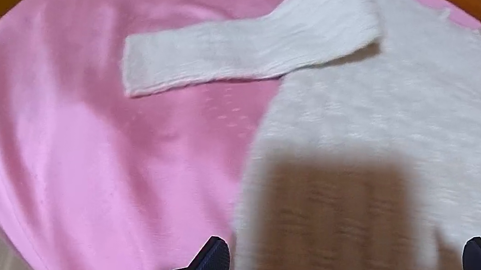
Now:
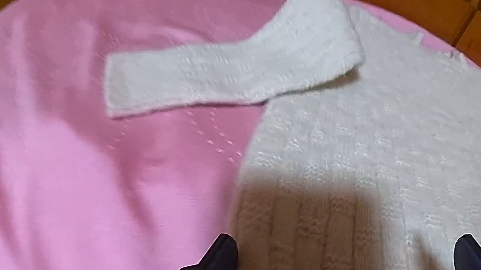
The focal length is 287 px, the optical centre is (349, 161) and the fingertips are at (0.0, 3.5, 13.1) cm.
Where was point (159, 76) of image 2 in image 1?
[177, 55]
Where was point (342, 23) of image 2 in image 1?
out of view
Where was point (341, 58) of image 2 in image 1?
[360, 32]
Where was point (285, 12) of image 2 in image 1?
out of view
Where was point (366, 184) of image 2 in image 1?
[382, 154]
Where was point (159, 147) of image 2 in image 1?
[173, 124]
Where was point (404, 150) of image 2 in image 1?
[423, 124]
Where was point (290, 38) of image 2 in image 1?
[308, 13]
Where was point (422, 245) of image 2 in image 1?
[436, 220]
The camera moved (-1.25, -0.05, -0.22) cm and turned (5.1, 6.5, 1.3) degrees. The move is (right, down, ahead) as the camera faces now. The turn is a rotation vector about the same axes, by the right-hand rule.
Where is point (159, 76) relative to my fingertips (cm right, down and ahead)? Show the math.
Same point in image 1: (177, 55)
Lens distortion: too large to triangulate
Depth ≈ 17.7 cm
Right of the camera ≈ -14.6 cm
Down from the camera ≈ -6.5 cm
From the fingertips = (right, down, depth) − fingertips = (-14.6, -6.5, 17.7) − (0.0, 3.5, 13.1) = (-14.6, -10.0, 4.6) cm
Would the fingertips close on that exact spot? no
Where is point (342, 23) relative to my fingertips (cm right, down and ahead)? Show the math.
Same point in image 1: out of view, so can't triangulate
Depth ≈ 26.3 cm
Right of the camera ≈ -0.8 cm
Down from the camera ≈ -13.8 cm
From the fingertips = (right, down, depth) − fingertips = (-0.8, -13.8, 26.3) − (0.0, 3.5, 13.1) = (-0.8, -17.3, 13.2) cm
Would the fingertips close on that exact spot? no
